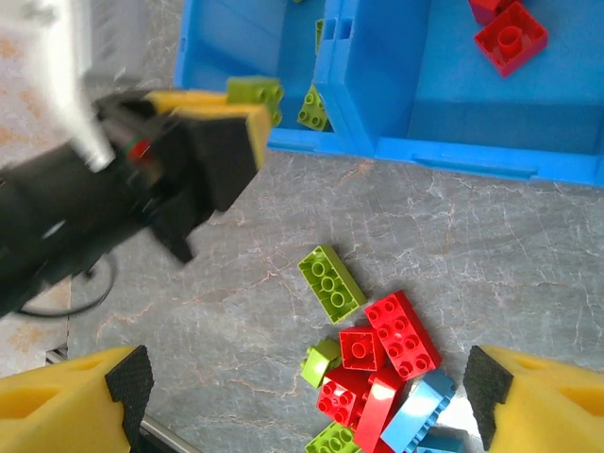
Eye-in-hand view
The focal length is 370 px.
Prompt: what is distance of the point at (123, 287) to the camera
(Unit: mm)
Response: 549

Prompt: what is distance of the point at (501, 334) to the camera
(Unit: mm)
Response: 269

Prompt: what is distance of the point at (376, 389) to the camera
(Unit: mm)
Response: 290

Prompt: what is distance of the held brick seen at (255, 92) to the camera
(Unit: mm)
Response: 227

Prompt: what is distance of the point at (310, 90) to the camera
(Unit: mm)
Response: 346

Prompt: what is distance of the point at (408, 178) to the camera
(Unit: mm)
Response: 308

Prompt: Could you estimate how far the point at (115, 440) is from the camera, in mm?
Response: 78

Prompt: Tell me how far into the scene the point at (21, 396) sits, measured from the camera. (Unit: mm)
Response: 70

